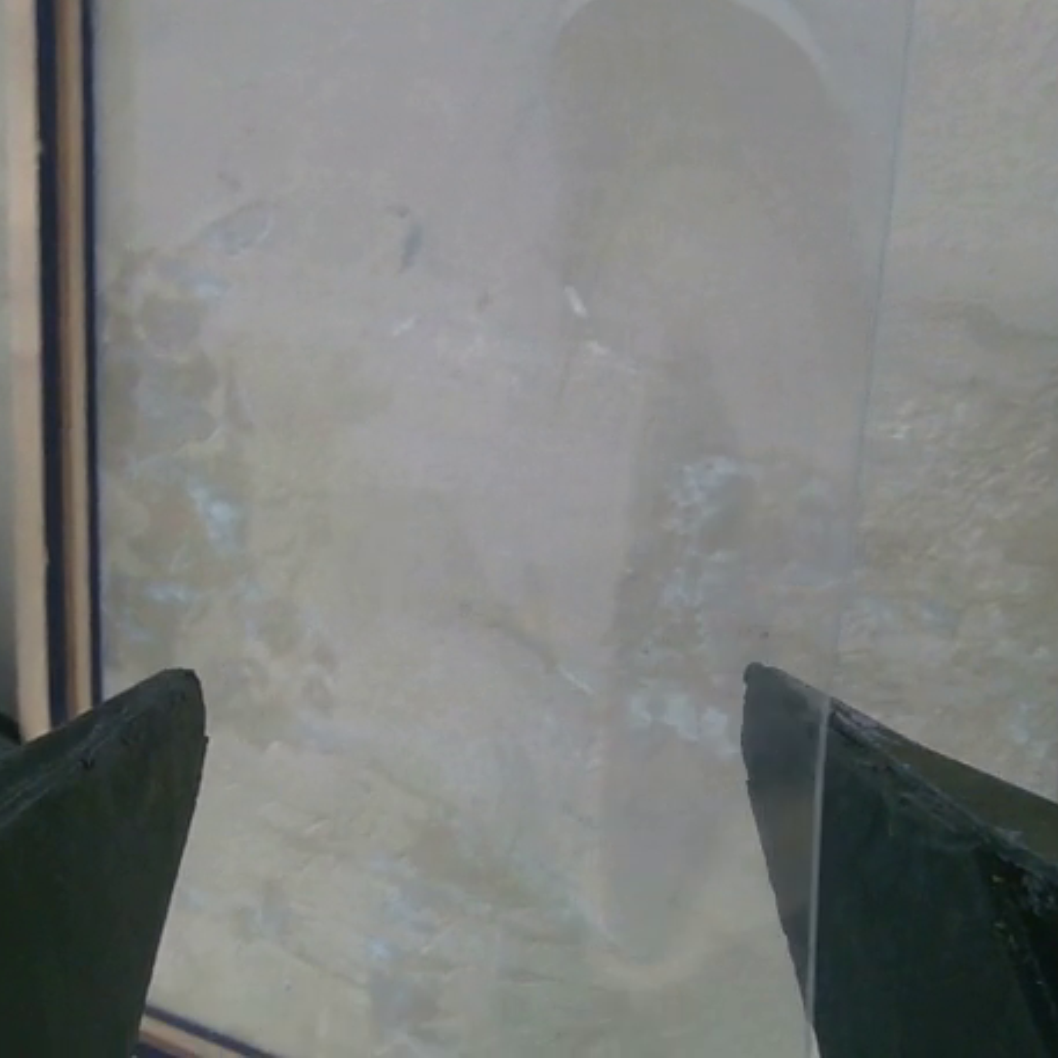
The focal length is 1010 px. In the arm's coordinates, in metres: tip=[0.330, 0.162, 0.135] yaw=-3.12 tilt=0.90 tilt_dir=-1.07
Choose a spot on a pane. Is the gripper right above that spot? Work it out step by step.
Pane: pixel (494, 177)
Where the gripper would land: (707, 603)
Offset right in the picture ≈ -0.057 m
Offset up in the picture ≈ 0.111 m
Picture right, in the arm's axes = (cos(yaw), sin(yaw)) = (cos(-3.12), sin(-3.12)) = (-1.000, -0.022)
Picture up, in the arm's axes = (-sin(yaw), cos(yaw)) = (0.022, -1.000)
Move = offset right × picture right + offset up × picture up = -0.057 × (-1.000, -0.022) + 0.111 × (0.022, -1.000) = (0.059, -0.110) m
New position = tip + move = (0.330, 0.162) + (0.059, -0.110) = (0.389, 0.052) m
Length of the move = √(0.059² + (-0.110)²) = 0.125 m
Lined up (within 0.02 m)? 0.125 ≥ 0.02, so no
